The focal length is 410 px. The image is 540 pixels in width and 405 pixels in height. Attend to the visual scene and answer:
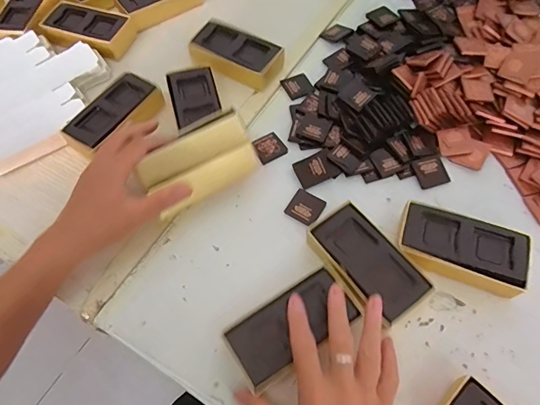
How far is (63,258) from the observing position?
359 millimetres

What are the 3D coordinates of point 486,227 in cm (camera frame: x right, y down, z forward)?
(20.5, 2.4, 39.4)

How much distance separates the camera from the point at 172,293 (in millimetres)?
397

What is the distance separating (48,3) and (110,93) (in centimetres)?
21.8

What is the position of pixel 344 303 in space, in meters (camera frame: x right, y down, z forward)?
(0.063, 0.086, 0.351)

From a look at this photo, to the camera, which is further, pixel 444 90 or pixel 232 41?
pixel 232 41

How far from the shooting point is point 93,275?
40.9 cm

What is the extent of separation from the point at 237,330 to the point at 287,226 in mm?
124

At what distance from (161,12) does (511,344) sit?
586 millimetres

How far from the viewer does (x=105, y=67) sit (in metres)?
0.535

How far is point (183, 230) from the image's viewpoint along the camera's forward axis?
43.2 cm

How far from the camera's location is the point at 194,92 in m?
0.490

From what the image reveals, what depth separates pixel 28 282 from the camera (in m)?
0.350

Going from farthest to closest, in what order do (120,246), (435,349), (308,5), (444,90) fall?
(308,5)
(444,90)
(120,246)
(435,349)

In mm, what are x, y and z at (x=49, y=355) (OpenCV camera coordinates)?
(-594, 412, 1088)

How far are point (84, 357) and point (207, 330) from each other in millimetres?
924

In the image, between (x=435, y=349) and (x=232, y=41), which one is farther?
(x=232, y=41)

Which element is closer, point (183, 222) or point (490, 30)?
point (183, 222)

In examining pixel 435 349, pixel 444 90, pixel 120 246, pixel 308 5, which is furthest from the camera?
pixel 308 5

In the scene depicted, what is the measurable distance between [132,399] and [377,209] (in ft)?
3.438

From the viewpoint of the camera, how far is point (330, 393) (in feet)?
0.998

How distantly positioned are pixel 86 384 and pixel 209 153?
1.012 meters

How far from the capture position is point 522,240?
38.7 centimetres
